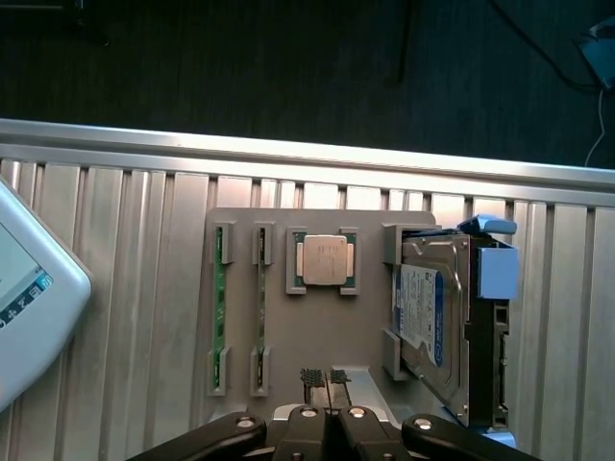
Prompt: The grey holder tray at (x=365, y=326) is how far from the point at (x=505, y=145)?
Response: Roughly 116.5 cm.

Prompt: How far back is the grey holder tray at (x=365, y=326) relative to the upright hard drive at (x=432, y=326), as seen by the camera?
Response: Roughly 10.2 cm.

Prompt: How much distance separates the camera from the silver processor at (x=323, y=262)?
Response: Roughly 33.0 cm.

